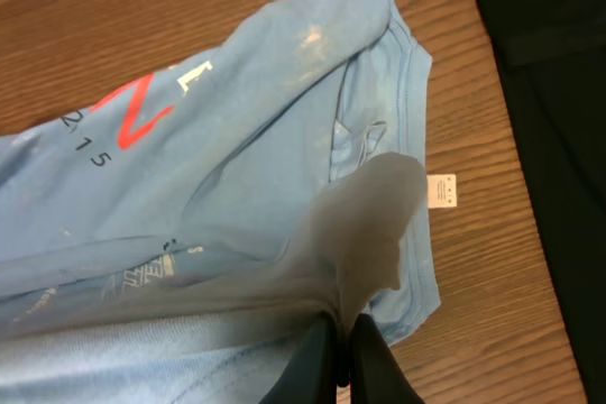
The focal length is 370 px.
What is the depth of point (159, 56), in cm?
28.9
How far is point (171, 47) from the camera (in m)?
0.288
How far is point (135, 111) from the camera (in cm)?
28.0
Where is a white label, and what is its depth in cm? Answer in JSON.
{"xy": [441, 181], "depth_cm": 28.9}
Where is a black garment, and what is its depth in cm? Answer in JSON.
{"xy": [600, 61], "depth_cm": 27.2}
